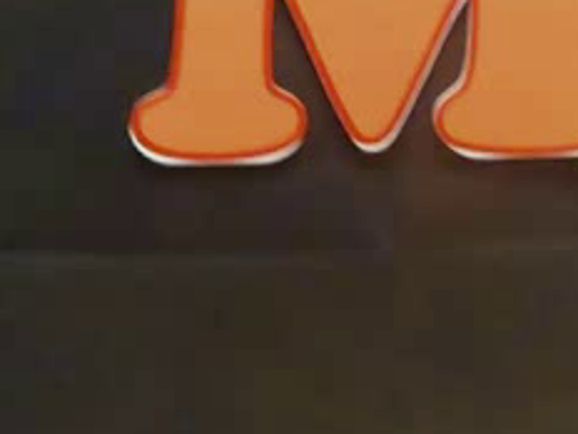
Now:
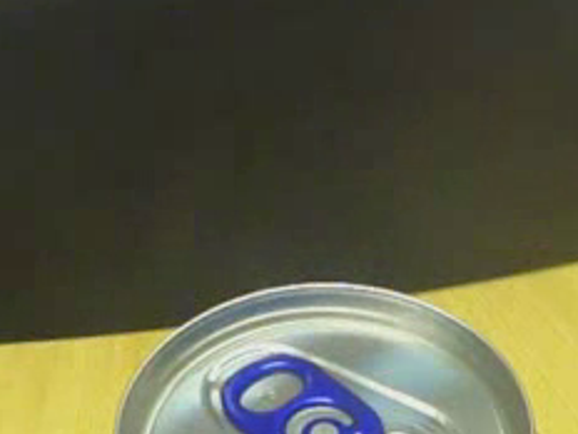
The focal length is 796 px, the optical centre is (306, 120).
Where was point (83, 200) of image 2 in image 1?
[171, 428]
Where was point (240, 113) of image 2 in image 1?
[315, 368]
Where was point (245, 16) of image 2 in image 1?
[330, 291]
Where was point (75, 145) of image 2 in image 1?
[172, 384]
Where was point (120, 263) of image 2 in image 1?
out of view
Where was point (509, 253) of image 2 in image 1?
out of view
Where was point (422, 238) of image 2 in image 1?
out of view
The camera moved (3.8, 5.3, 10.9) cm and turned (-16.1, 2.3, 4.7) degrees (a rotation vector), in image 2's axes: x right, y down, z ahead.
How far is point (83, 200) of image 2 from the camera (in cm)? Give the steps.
Same point in image 1: (171, 428)
Lens distortion: too large to triangulate
Depth by eye ≈ 54.3 cm
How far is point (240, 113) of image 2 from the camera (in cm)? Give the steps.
Same point in image 1: (315, 368)
Lens distortion: too large to triangulate
Depth by eye ≈ 53.7 cm
